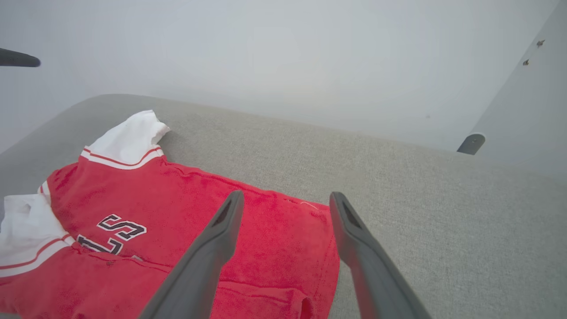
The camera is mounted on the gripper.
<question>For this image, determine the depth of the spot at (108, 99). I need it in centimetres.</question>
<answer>about 54.3 centimetres</answer>
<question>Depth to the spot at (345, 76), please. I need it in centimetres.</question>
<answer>about 50.7 centimetres</answer>
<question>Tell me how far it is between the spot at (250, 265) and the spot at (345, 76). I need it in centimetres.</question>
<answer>about 45.0 centimetres</answer>
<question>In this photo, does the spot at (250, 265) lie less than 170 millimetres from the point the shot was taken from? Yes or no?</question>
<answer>no</answer>
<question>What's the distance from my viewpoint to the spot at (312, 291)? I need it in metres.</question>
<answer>about 0.208 metres</answer>
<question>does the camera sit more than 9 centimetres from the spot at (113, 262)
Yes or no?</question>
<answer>yes</answer>
